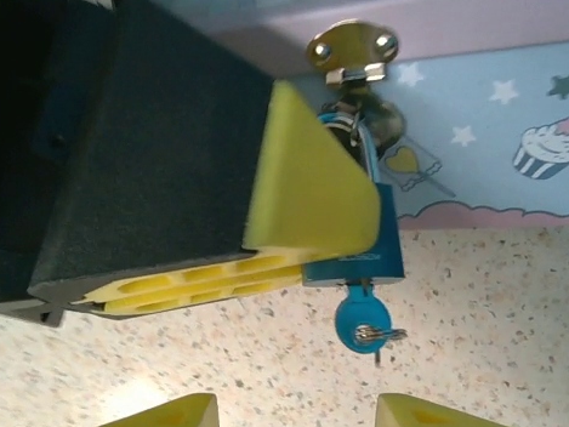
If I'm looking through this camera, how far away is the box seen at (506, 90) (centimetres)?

Its depth is about 12.7 centimetres.

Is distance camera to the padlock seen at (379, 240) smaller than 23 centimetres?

Yes

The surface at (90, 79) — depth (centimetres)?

The depth is 9.4 centimetres.

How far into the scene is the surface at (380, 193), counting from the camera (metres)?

Somewhere near 0.120 metres.

